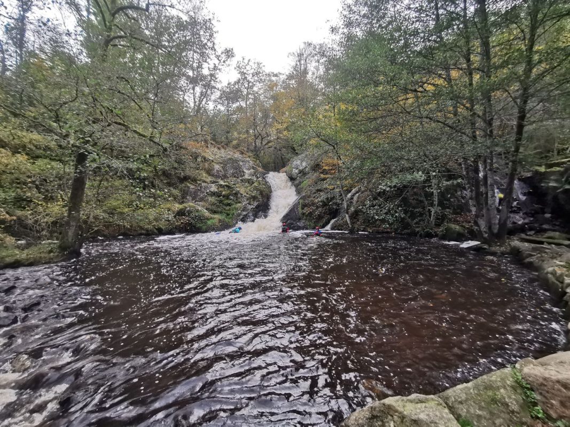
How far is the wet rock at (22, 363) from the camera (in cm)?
303.5
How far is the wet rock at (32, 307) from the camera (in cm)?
456.2
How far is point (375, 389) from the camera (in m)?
2.75
